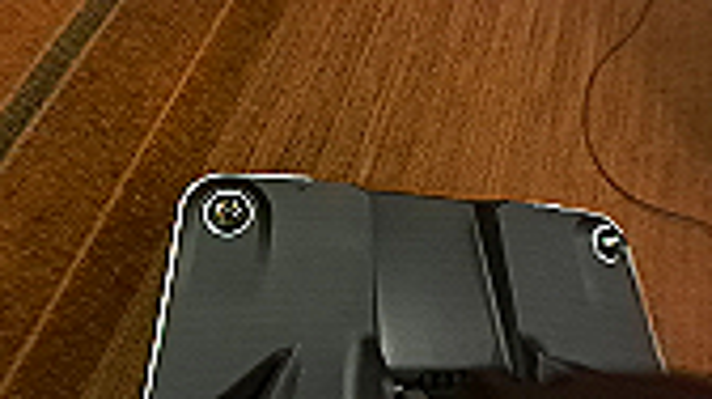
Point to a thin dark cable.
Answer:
[586, 125]

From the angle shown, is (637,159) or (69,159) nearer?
(69,159)

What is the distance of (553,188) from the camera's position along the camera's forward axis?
97.1 cm

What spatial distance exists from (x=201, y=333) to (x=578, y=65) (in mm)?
1193

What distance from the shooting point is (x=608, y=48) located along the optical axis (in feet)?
3.840

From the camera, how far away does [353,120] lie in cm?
84.0

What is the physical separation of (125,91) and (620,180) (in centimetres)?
121.1

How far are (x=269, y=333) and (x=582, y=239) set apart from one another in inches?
18.27

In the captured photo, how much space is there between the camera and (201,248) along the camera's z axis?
16.81 inches

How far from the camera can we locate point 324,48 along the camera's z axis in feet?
2.844

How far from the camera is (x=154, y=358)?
0.387 metres

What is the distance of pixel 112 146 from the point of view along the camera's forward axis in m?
0.683

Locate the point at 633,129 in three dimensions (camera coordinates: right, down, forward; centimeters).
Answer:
(80.6, -20.4, 111.6)

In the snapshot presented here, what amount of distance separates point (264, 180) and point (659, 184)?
115.7 centimetres

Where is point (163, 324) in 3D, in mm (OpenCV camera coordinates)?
(-199, 129, 398)

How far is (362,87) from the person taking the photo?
870mm

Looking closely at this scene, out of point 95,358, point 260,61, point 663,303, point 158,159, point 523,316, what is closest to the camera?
point 523,316

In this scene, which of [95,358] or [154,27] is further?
[154,27]
